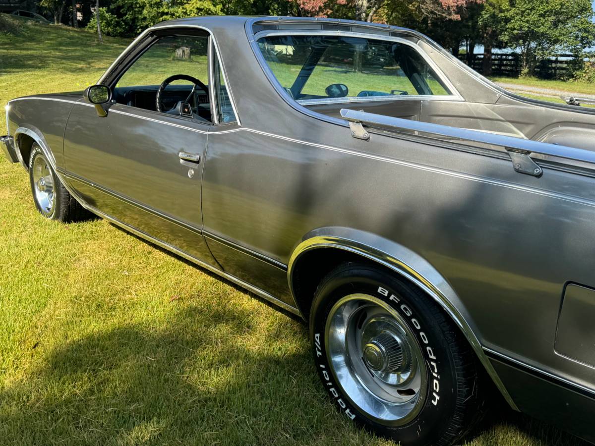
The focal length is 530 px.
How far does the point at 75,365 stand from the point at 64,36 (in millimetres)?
31694

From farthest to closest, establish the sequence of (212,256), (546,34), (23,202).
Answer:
(546,34)
(23,202)
(212,256)

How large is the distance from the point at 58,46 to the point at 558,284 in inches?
1108

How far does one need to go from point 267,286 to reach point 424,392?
98 cm

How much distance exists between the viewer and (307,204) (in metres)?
2.19

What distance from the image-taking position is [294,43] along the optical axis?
299 cm

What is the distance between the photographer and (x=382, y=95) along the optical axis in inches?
132

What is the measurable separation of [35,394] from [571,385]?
2.27 m

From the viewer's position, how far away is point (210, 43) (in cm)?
286

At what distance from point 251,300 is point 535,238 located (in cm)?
210

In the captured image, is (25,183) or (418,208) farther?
(25,183)

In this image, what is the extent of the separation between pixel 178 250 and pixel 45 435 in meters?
1.27

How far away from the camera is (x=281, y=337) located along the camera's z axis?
297 cm

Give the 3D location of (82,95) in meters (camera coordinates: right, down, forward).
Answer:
(-1.56, -0.93, 3.86)

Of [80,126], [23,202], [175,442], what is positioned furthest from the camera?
[23,202]

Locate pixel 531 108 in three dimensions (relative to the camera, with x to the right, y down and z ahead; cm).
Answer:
(145, -71, 329)

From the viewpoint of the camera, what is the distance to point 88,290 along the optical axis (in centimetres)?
346

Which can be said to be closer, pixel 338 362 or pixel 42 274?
pixel 338 362

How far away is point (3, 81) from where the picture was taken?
46.8 ft

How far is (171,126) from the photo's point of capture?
2895 millimetres

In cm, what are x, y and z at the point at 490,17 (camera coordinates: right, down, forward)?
(1177, -1253, 3234)

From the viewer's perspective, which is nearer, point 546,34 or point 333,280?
point 333,280

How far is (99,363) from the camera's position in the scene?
2.73m
